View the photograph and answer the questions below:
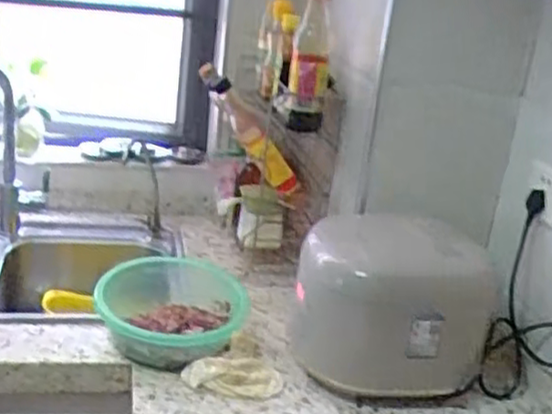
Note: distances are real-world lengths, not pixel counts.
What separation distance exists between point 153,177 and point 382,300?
65.1cm

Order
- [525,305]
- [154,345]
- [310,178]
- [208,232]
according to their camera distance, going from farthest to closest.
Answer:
[208,232], [310,178], [525,305], [154,345]

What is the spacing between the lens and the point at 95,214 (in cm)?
147.5

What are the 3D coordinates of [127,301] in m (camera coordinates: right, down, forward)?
(-0.236, 0.150, 1.147)

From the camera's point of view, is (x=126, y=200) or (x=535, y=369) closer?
(x=535, y=369)

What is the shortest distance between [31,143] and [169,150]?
286 mm

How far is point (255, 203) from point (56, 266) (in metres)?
0.411

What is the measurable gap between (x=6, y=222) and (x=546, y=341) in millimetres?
962

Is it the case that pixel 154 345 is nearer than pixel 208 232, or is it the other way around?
pixel 154 345

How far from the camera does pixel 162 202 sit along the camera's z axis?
5.053 ft

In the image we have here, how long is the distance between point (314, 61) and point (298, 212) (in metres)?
0.307

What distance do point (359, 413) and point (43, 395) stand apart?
0.449 metres

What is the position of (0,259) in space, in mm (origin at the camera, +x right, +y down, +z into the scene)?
(-496, 95, 1290)

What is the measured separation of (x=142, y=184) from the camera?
57.94 inches

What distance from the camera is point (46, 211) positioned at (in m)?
1.397

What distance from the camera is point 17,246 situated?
1.398 metres

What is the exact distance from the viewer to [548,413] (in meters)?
1.042

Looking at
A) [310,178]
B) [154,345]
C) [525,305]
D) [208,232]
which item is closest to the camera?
[154,345]

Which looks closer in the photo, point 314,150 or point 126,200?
point 314,150

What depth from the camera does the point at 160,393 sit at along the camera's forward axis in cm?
96.9

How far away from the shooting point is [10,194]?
4.405 ft

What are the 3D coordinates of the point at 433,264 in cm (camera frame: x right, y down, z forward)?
(23.5, 8.6, 109.7)

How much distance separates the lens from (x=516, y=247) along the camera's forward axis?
115.1 cm
